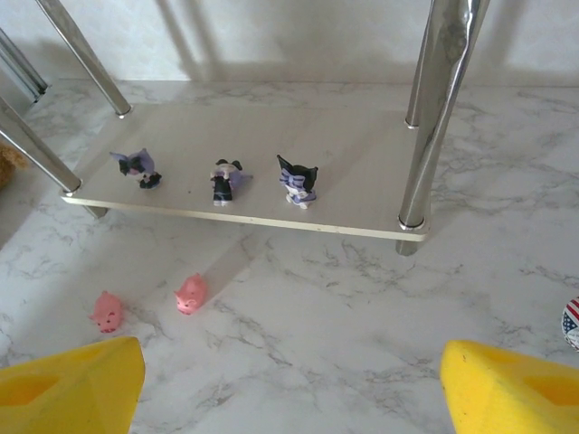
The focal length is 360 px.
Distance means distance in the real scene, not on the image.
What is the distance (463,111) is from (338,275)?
1.139ft

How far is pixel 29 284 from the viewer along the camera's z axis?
50.3cm

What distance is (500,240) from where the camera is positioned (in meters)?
0.439

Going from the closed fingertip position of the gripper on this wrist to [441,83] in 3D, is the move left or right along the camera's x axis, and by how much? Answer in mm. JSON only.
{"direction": "right", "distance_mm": 104}

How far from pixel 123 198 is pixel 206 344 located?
0.224m

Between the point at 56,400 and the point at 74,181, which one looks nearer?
the point at 56,400

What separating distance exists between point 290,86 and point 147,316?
466mm

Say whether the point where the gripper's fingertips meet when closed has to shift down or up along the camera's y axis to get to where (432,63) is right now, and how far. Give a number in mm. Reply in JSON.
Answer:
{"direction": "up", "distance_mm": 144}

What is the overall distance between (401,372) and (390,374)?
0.039ft

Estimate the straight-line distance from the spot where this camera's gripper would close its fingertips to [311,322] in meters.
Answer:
0.335

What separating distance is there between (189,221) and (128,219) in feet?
0.329

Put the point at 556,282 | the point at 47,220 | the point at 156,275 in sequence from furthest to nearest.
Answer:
the point at 47,220 > the point at 156,275 > the point at 556,282

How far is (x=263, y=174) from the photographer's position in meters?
0.466

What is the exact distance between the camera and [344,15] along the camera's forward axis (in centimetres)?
54.4

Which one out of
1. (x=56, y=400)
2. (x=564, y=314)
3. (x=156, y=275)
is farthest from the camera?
(x=156, y=275)

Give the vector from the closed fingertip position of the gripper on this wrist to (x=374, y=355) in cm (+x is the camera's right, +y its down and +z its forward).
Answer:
(9.2, 11.2, 29.4)

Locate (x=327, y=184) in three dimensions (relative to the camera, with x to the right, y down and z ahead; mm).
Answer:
(48, -43, 441)

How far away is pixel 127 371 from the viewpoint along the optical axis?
0.086 m

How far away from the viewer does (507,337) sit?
0.378 m

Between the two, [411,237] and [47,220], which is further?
[47,220]

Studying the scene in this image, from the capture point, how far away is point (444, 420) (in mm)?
345

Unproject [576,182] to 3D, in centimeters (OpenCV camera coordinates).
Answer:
(38.1, -5.0, 46.8)

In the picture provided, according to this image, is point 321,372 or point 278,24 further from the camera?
point 278,24

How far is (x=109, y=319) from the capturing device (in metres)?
0.433

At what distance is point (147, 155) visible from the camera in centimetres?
44.1

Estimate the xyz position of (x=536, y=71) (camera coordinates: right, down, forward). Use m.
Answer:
(0.388, -0.233, 0.554)

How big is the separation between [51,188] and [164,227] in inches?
9.71
